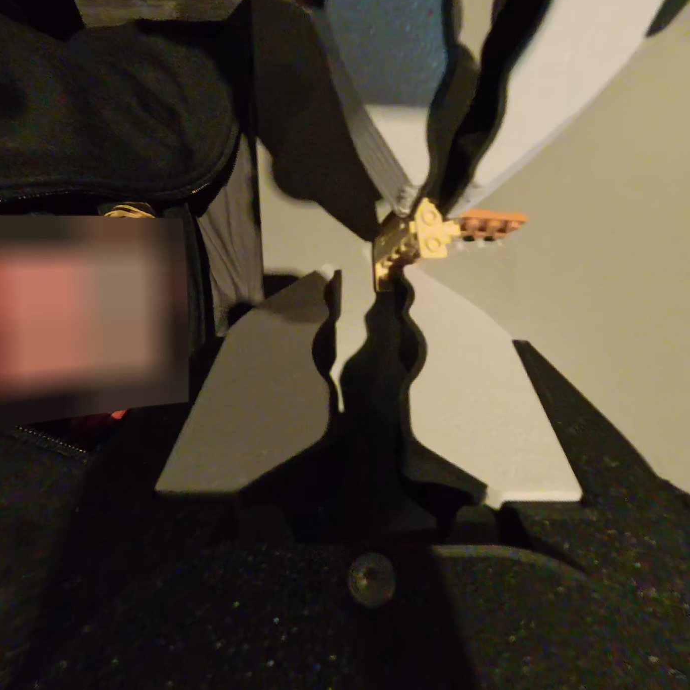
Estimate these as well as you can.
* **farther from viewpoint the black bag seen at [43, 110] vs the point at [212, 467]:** The black bag seen at [43, 110]
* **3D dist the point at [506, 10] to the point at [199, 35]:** 12.7 in
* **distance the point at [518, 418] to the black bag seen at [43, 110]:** 10.4 in
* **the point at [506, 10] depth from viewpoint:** 2.9 in
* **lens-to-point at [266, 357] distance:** 3.6 in
